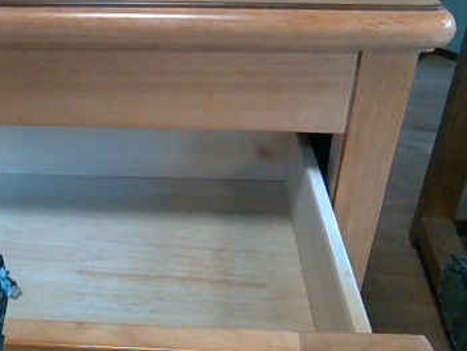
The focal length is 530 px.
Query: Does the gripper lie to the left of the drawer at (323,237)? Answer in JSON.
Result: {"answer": true}
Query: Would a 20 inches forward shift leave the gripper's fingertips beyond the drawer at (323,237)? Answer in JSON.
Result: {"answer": true}
